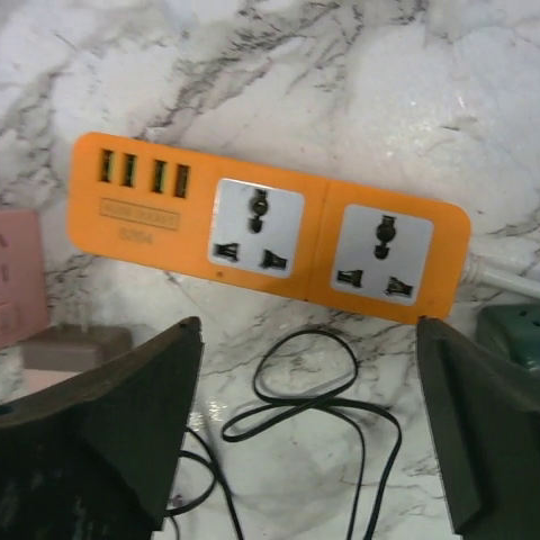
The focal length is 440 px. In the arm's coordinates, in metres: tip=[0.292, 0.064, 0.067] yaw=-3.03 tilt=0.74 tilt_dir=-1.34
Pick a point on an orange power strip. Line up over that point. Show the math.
Orange power strip: at (344, 246)
Going straight down, the gripper lands at: (322, 314)
Error right in the picture ~ 0.010 m
Error up in the picture ~ 0.027 m
Picture right, in the arm's axes = (cos(yaw), sin(yaw)) = (cos(-3.03), sin(-3.03)) = (-0.994, -0.111)
Picture up, in the arm's axes = (-sin(yaw), cos(yaw)) = (0.111, -0.994)
Move = error right * picture right + error up * picture up = 0.010 * (-0.994, -0.111) + 0.027 * (0.111, -0.994) = (-0.007, -0.028) m
New position = tip + move = (0.292, 0.064) + (-0.007, -0.028) = (0.285, 0.036) m
Length of the move = sqrt((-0.007)**2 + (-0.028)**2) = 0.029 m
Lined up already (within 0.02 m)? 0.029 >= 0.02, so no
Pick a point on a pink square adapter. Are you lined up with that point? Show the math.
Pink square adapter: at (7, 312)
Going straight down, the gripper lands at: (322, 314)
Error right in the picture ~ -0.139 m
Error up in the picture ~ -0.001 m
Picture right, in the arm's axes = (cos(yaw), sin(yaw)) = (cos(-3.03), sin(-3.03)) = (-0.994, -0.111)
Picture up, in the arm's axes = (-sin(yaw), cos(yaw)) = (0.111, -0.994)
Move = error right * picture right + error up * picture up = -0.139 * (-0.994, -0.111) + (-0.001) * (0.111, -0.994) = (0.138, 0.016) m
New position = tip + move = (0.292, 0.064) + (0.138, 0.016) = (0.430, 0.080) m
Length of the move = sqrt(0.138**2 + 0.016**2) = 0.139 m
Lined up (within 0.02 m)? 0.139 >= 0.02, so no
